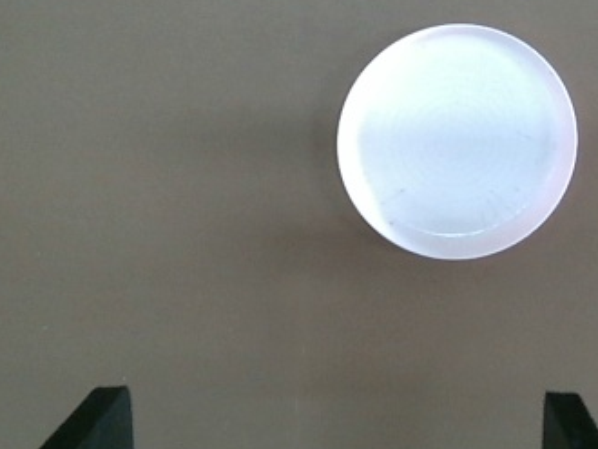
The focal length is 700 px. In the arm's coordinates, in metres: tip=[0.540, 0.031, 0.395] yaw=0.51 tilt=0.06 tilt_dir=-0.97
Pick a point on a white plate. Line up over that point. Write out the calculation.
White plate: pixel (455, 127)
Going straight down, the gripper lands at: (368, 139)
Gap right in the picture ~ 0.068 m
Gap up in the picture ~ 0.009 m
Picture right, in the arm's axes = (cos(yaw), sin(yaw)) = (cos(0.51), sin(0.51)) = (0.873, 0.488)
Picture up, in the arm's axes = (-sin(yaw), cos(yaw)) = (-0.488, 0.873)
Move = gap right * picture right + gap up * picture up = 0.068 * (0.873, 0.488) + 0.009 * (-0.488, 0.873) = (0.055, 0.041) m
Goal = tip + move = (0.540, 0.031) + (0.055, 0.041) = (0.595, 0.072) m
Length of the move = sqrt(0.055**2 + 0.041**2) = 0.069 m
Lined up to begin with (within 0.02 m)? 0.069 >= 0.02, so no
